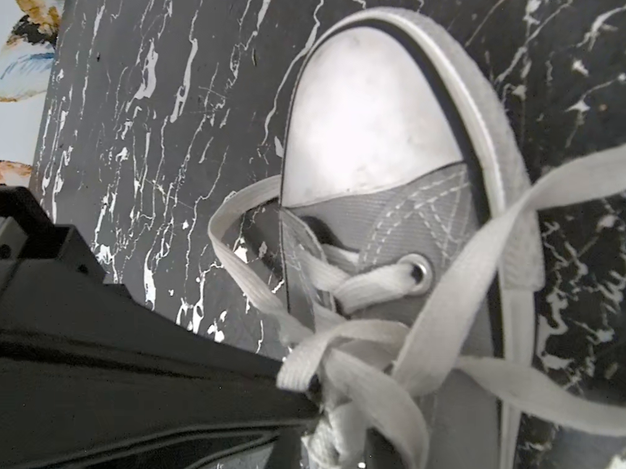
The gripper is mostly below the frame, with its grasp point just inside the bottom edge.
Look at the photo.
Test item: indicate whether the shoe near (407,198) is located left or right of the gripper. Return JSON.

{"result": "right"}

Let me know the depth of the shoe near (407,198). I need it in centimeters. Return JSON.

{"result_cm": 10.7}

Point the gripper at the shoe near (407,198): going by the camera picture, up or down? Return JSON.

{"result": "up"}

